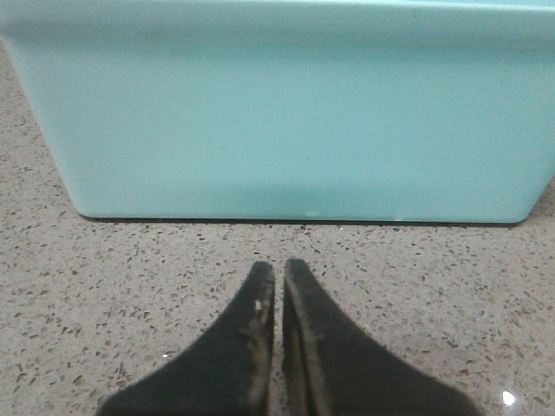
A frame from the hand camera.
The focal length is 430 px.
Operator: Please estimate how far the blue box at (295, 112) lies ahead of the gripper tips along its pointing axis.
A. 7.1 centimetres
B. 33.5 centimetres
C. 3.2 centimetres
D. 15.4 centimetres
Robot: A. 7.1 centimetres
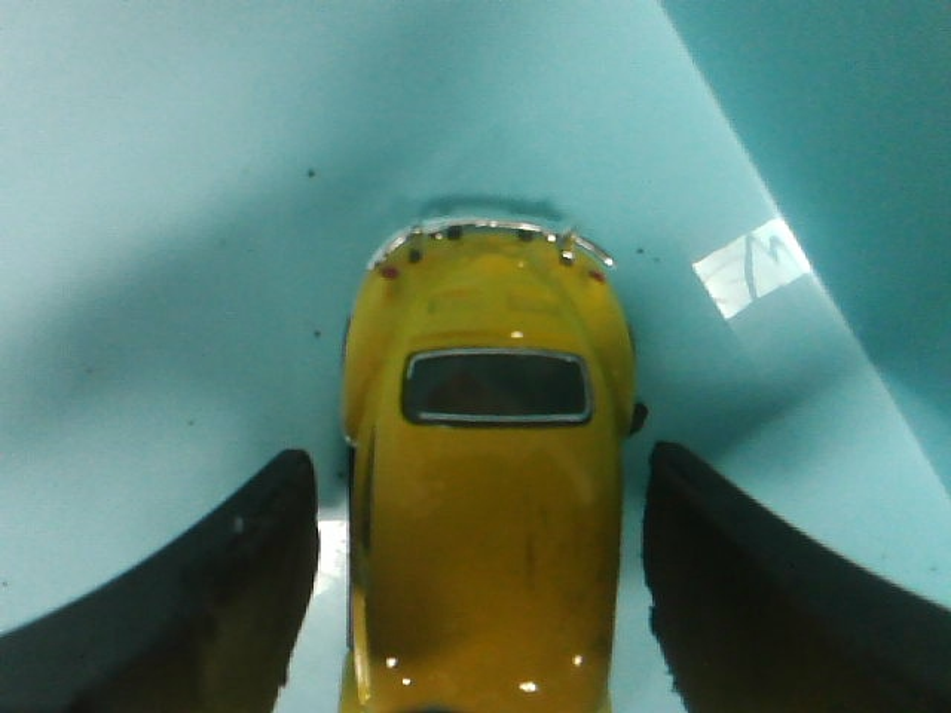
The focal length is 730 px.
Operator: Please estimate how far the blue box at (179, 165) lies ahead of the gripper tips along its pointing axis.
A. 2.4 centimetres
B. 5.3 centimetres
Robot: A. 2.4 centimetres
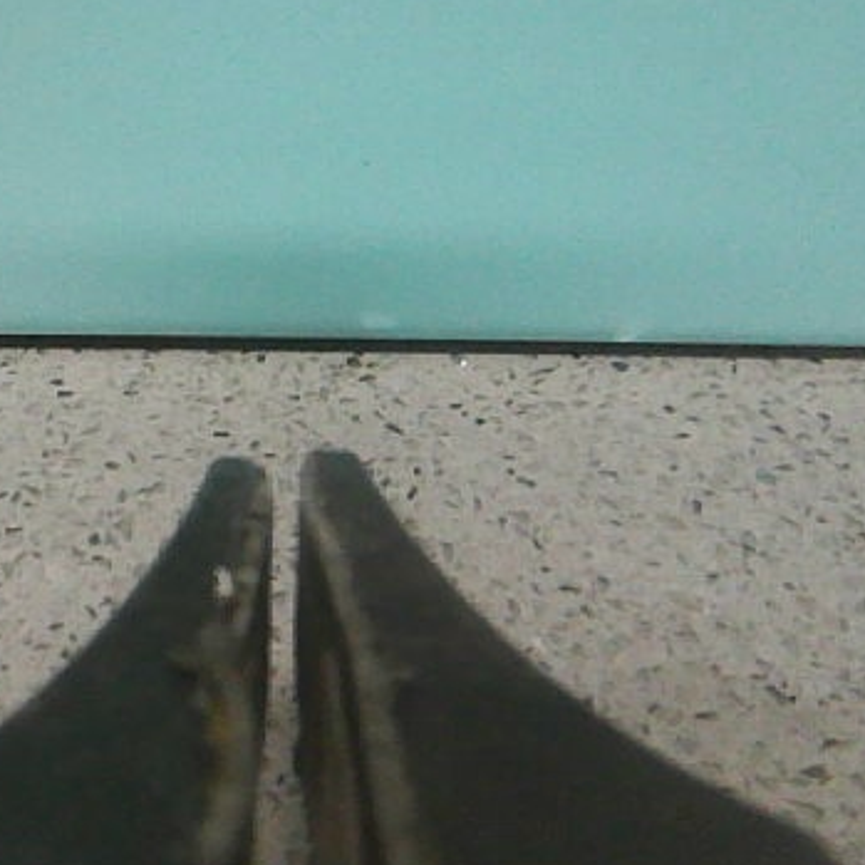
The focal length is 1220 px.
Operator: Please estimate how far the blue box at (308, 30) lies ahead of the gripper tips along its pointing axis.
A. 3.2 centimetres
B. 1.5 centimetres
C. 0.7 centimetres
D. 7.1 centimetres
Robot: D. 7.1 centimetres
